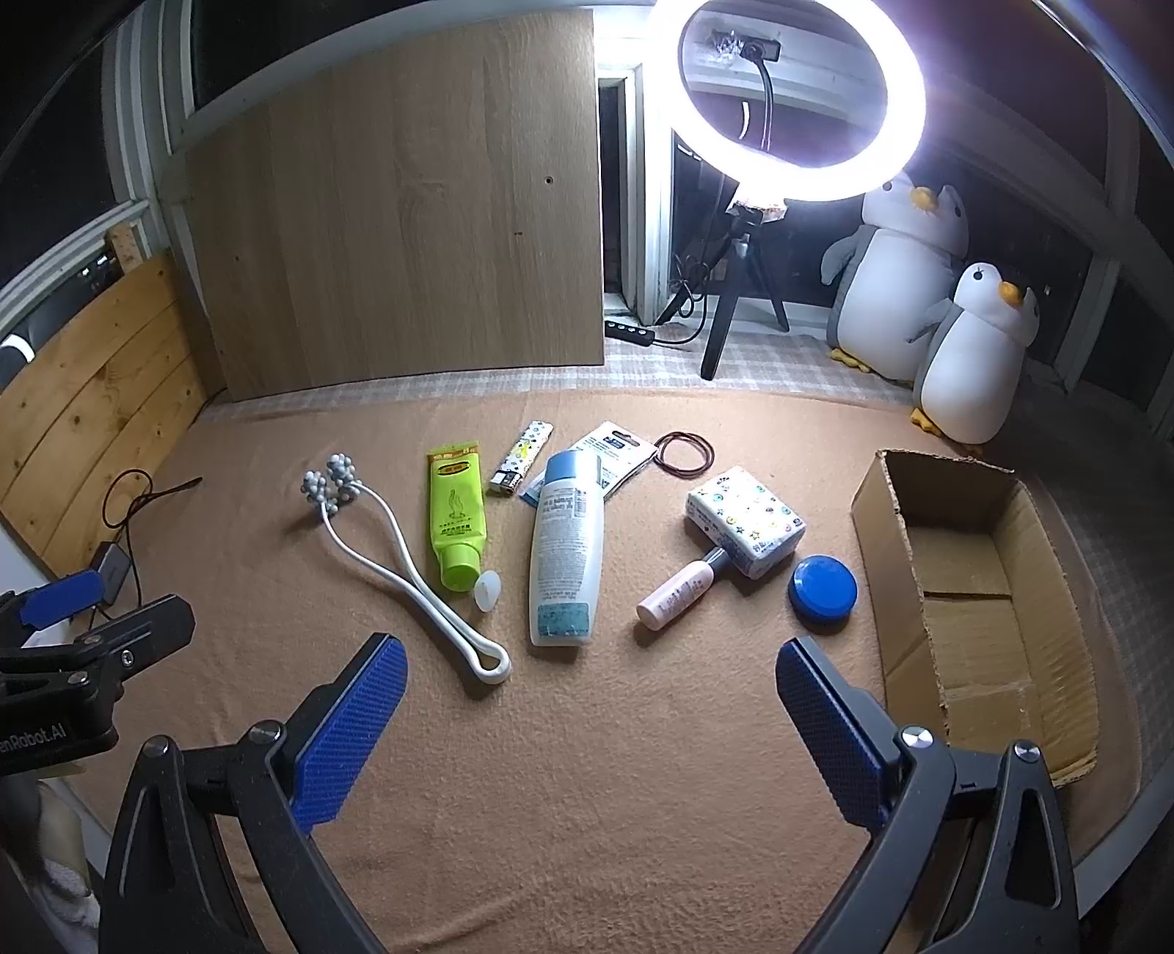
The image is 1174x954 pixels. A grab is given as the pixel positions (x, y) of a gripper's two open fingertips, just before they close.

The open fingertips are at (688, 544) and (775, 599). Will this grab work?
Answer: Yes

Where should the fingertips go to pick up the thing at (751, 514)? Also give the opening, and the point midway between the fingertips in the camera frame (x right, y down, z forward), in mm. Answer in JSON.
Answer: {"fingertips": [[679, 503], [729, 586]], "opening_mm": 78, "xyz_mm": [80, 22, 312]}

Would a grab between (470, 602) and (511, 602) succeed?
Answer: Yes

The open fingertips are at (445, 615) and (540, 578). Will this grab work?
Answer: No

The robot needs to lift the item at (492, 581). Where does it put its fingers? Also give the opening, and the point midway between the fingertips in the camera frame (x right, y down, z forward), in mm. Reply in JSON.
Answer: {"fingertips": [[467, 619], [514, 576]], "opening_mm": 44, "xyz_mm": [-64, 57, 291]}

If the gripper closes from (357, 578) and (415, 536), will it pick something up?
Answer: Yes

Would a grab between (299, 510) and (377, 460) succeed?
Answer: No

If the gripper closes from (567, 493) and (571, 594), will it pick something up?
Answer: No

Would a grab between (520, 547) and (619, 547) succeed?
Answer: Yes

